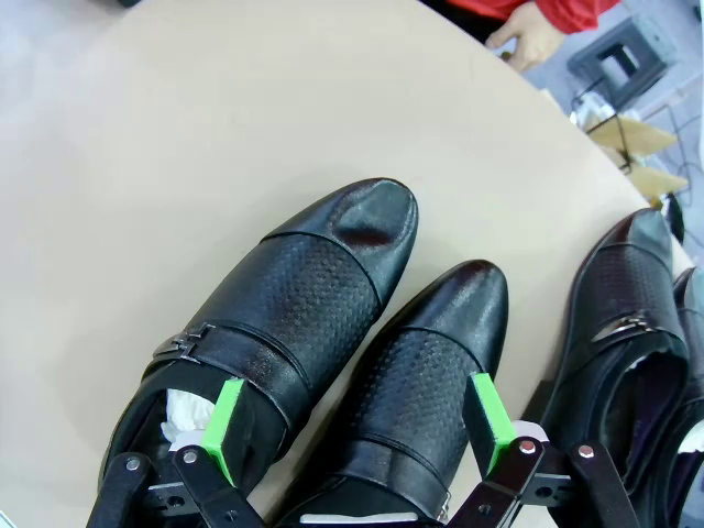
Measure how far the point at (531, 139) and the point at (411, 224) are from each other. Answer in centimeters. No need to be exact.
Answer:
16 centimeters
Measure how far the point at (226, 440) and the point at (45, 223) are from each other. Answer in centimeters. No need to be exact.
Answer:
25 centimeters
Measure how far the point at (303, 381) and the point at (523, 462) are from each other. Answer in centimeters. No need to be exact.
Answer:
12 centimeters
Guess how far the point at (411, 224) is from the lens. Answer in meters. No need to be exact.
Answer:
0.25 meters
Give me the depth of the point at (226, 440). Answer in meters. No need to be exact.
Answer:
0.10 meters
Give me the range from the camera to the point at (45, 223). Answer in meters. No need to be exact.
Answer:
0.24 meters
